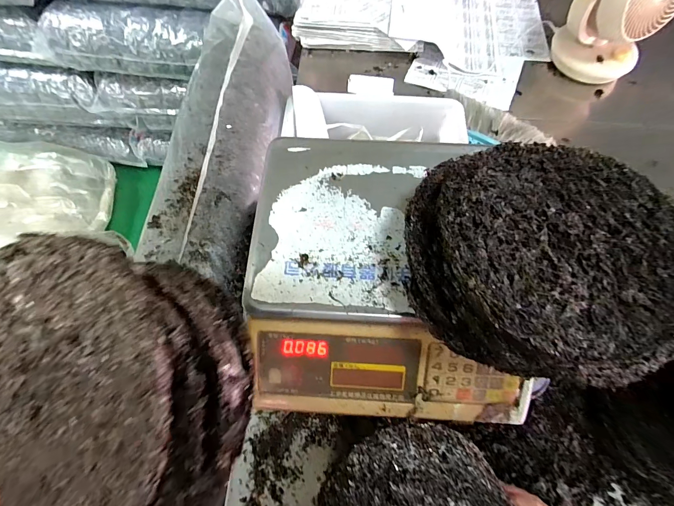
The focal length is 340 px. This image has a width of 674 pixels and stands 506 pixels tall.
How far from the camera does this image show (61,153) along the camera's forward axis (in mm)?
1358

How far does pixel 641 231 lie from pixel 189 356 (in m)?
0.37

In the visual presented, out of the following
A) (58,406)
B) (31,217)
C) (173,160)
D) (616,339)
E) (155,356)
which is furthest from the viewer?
(31,217)

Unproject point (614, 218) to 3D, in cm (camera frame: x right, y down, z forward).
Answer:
(23.9, -3.0, 29.5)

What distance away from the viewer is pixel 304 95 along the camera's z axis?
0.70 m

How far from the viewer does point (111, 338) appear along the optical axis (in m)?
0.20

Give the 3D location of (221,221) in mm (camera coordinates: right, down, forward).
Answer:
(-178, -49, 527)

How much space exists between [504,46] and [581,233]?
87.2 cm

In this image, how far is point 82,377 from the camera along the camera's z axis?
0.20 meters

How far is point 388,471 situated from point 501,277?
0.26 metres

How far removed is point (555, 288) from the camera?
10.54 inches

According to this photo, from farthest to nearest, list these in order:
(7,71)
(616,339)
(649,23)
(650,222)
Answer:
(7,71) > (649,23) > (650,222) > (616,339)

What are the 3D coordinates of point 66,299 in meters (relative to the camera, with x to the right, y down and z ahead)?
(-0.170, 0.029, 0.215)

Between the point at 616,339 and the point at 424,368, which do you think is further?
the point at 424,368

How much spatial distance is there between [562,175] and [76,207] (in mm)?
1543

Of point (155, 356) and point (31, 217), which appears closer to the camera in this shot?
point (155, 356)

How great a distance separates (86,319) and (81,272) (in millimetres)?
29

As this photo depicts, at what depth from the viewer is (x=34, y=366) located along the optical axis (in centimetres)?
21.7

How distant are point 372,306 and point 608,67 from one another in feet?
3.04

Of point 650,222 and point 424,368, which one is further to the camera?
point 424,368

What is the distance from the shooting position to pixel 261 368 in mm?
392

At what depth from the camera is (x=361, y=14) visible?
0.88m

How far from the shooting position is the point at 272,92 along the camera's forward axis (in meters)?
0.68
